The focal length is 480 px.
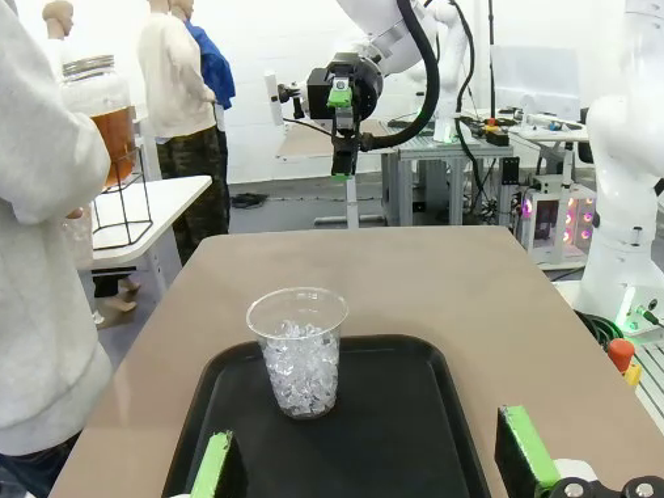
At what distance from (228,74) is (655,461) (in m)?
2.568

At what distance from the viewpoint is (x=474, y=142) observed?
7.357 feet

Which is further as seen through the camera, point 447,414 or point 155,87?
point 155,87

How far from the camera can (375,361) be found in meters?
0.522

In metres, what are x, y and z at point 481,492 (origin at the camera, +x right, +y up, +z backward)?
(0.117, -0.192, -0.329)

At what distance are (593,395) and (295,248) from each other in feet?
1.786

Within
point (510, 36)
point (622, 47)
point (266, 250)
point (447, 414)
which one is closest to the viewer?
point (447, 414)

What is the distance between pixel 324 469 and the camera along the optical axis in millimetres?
382

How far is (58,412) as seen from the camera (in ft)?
1.540

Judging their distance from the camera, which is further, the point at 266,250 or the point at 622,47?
the point at 266,250

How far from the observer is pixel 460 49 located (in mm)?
2199

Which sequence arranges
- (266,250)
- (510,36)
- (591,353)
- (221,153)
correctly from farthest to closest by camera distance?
1. (510,36)
2. (221,153)
3. (266,250)
4. (591,353)

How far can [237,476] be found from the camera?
125mm

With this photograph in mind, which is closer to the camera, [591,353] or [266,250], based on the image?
[591,353]

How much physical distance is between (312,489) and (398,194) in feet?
7.713

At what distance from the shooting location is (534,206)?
238.9 centimetres

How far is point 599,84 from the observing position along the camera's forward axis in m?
3.591

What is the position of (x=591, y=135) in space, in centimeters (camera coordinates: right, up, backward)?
(44.2, 20.2, -72.0)

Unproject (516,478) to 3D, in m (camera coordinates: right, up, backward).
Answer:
(0.047, -0.058, -0.105)

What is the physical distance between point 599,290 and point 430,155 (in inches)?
61.44

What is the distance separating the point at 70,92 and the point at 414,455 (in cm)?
83.1

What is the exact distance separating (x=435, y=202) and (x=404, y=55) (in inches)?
96.70

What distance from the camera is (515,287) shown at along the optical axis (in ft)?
2.174
